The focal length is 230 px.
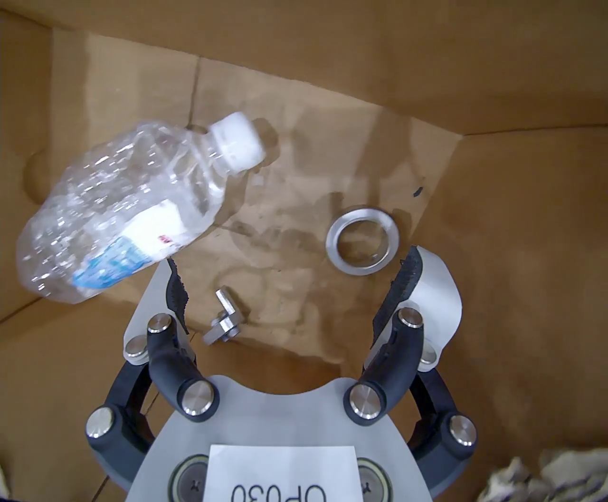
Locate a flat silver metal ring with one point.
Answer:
(361, 239)

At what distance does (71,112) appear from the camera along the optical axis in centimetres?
52.0

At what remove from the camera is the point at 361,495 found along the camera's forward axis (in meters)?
0.10

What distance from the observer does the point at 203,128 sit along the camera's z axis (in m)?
0.50

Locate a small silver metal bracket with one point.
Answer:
(224,321)

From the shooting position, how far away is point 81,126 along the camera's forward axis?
52.9cm

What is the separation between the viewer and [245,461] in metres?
0.12

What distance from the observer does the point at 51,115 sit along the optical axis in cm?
52.4

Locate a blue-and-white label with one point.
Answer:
[149,235]
